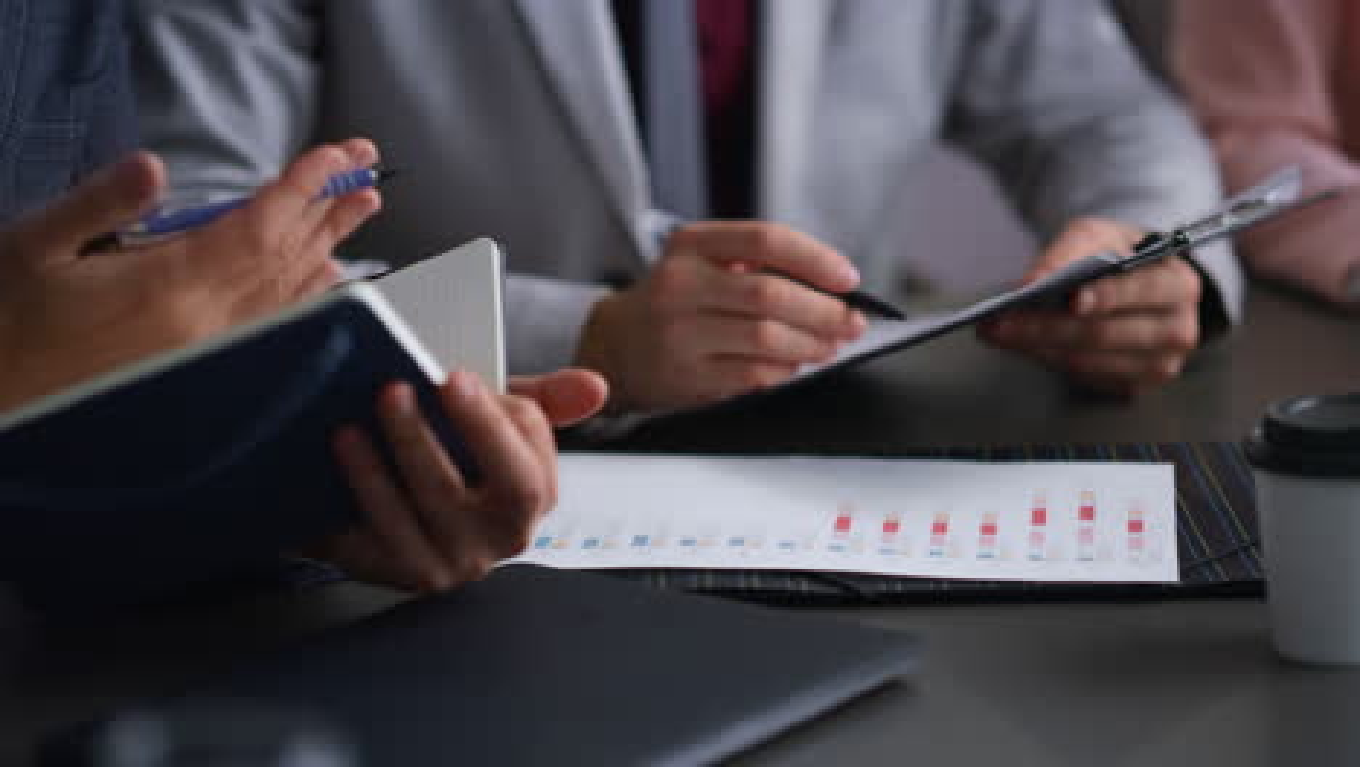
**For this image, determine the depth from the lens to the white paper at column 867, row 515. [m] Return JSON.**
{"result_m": 0.935}

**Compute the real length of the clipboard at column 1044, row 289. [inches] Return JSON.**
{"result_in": 11.8}

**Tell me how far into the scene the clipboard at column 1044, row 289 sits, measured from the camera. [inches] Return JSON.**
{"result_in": 39.5}

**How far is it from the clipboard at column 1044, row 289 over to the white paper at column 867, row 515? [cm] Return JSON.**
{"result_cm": 12.7}

